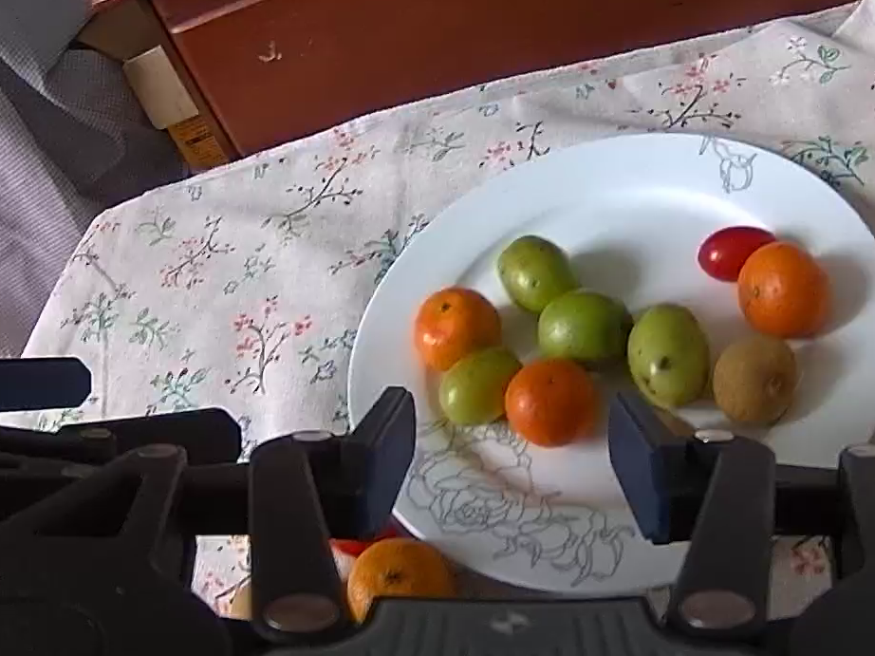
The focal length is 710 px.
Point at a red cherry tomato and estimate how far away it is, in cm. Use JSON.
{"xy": [725, 249], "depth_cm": 25.0}
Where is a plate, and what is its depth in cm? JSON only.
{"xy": [525, 515], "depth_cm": 21.0}
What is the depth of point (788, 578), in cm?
17.4
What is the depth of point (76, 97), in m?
0.518
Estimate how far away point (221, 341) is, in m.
0.329
